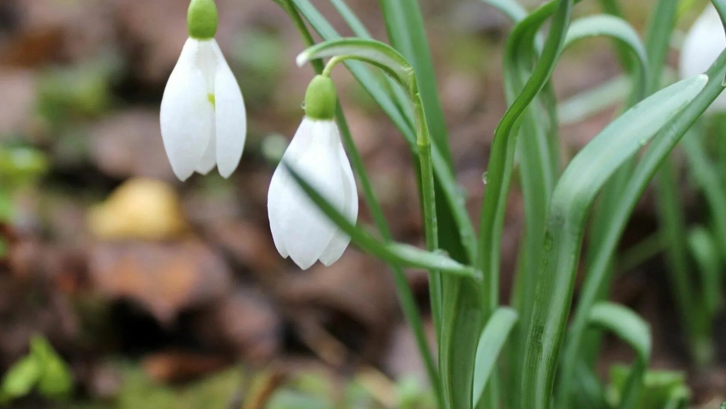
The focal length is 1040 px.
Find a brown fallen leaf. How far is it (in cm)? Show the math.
Position in the image: (161, 275)
Opposite edges: (90, 268), (231, 282)
Apparent size = sqrt((231 - 90)**2 + (282 - 268)**2) = 142 px
Real size ~ 3.8 cm
Distance = focal length * real size / apparent size = 1040 * 3.8 / 142 = 27.8 cm
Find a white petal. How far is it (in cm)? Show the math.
Position in the image: (299, 204)
Opposite edges: (301, 268), (326, 121)
Apparent size = sqrt((326 - 301)**2 + (268 - 121)**2) = 149 px
Real size ~ 2.2 cm
Distance = focal length * real size / apparent size = 1040 * 2.2 / 149 = 15.4 cm
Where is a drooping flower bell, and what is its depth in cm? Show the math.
Position in the image: (318, 172)
Opposite edges: (305, 268), (321, 75)
Apparent size = sqrt((321 - 305)**2 + (268 - 75)**2) = 194 px
Real size ~ 2.9 cm
Distance = focal length * real size / apparent size = 1040 * 2.9 / 194 = 15.5 cm
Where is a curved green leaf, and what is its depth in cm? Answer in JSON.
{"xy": [361, 76], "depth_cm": 18.2}
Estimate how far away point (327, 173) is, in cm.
15.5
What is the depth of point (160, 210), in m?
0.309
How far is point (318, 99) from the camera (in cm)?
15.6
